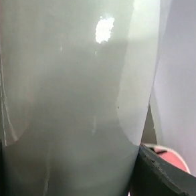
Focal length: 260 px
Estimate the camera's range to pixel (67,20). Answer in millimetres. 81 millimetres
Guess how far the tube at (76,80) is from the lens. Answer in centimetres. 8.6 centimetres
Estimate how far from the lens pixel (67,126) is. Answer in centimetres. 9.1 centimetres
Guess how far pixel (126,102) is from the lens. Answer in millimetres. 96 millimetres
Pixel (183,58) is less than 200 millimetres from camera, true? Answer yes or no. no
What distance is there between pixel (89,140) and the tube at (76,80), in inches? 0.9 inches
